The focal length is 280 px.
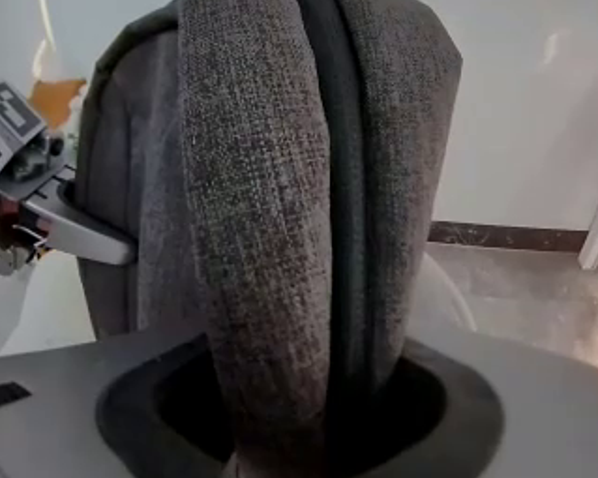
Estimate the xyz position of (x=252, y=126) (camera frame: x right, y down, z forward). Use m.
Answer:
(-0.011, -0.027, 0.063)

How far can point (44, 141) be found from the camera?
18.8cm

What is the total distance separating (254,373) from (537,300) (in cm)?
97.1

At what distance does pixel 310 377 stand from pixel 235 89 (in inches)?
3.07

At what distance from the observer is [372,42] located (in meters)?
0.066

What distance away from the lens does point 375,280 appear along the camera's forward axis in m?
0.078

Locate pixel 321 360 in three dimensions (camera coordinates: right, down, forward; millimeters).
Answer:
(6, 33, 77)

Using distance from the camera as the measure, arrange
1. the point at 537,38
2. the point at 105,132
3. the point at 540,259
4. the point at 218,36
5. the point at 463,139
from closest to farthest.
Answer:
1. the point at 218,36
2. the point at 105,132
3. the point at 537,38
4. the point at 463,139
5. the point at 540,259

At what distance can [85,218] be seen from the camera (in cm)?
19.9

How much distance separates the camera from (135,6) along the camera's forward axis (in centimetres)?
70.8

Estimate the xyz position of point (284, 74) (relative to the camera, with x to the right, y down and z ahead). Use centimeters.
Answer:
(-0.4, -4.1, 6.3)

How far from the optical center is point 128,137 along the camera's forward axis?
0.162 meters

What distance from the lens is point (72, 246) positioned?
202 mm

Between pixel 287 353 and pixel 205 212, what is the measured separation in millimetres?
41

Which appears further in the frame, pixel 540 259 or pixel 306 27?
pixel 540 259

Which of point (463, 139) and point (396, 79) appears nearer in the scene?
point (396, 79)

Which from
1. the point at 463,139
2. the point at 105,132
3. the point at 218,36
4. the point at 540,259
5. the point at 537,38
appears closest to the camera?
the point at 218,36

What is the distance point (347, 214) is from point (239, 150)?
3.2 centimetres

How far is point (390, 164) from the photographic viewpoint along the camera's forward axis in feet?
0.236

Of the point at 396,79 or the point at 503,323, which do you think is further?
the point at 503,323

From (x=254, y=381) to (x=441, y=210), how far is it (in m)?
0.874

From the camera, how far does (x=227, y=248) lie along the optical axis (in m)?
0.068

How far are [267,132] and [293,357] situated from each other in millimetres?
57
